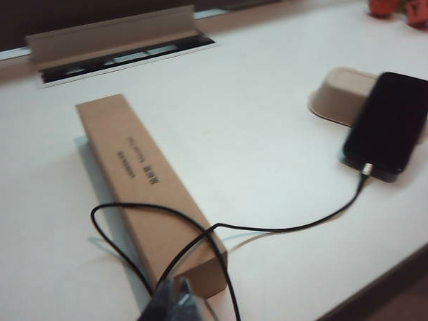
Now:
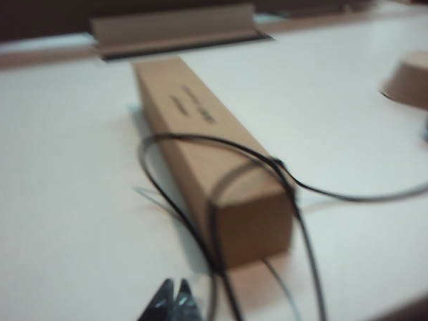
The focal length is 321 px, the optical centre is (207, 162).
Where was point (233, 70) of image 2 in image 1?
[177, 86]
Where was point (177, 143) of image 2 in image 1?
[124, 211]
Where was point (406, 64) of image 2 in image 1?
[328, 84]
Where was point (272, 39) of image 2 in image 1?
[212, 42]
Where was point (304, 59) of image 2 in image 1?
[242, 68]
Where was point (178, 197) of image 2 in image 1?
[132, 245]
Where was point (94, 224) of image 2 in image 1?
[58, 283]
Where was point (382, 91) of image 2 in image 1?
[310, 108]
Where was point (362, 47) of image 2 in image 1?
[296, 50]
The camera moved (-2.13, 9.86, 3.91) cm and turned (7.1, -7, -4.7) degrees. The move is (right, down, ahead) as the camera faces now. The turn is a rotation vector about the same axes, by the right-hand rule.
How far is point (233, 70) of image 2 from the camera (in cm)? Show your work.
In image 1: (177, 86)
Lens distortion: small
With the camera's turn undone = (177, 86) rotated by (-7.1, 7, 4.7) degrees = (221, 127)
Shift in y = 127 − 70 = 57 px
Pixels from centre = 127 − 162 = -35 px
Depth = (focal length × move down − pixels from centre × move ahead) ÷ shift = (321 × 9.86 − (-35) × 3.91) ÷ 57 = (3165.06 − (-136.85)) ÷ 57 = 3301.91 ÷ 57 = 57.9 cm
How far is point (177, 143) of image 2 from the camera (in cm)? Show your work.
In image 1: (124, 211)
Lens distortion: small
With the camera's turn undone = (124, 211) rotated by (-7.1, 7, 4.7) degrees = (158, 245)
Shift in y = 245 − 143 = 102 px
Pixels from centre = 245 − 162 = 83 px
Depth = (focal length × move down − pixels from centre × move ahead) ÷ shift = (321 × 9.86 − 83 × 3.91) ÷ 102 = (3165.06 − 324.53) ÷ 102 = 2840.53 ÷ 102 = 27.8 cm
